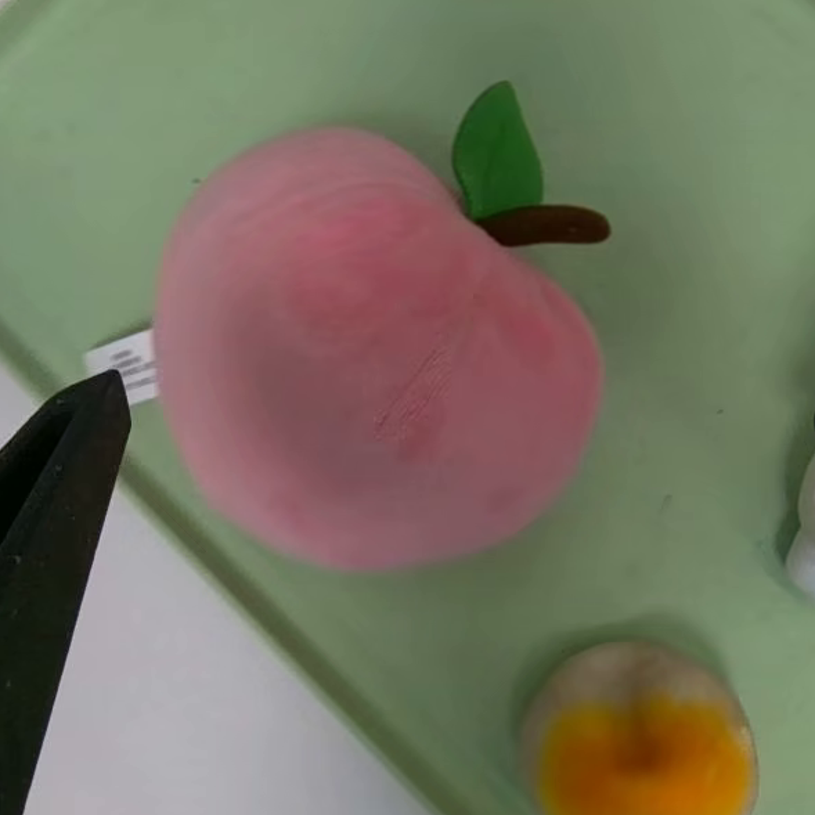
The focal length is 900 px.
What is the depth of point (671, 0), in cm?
29.4
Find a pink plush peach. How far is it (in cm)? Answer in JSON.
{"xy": [381, 357], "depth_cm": 20.1}
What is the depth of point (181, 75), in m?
0.308
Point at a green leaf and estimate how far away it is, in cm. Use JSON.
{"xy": [498, 170], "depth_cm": 24.2}
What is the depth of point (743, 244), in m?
0.283
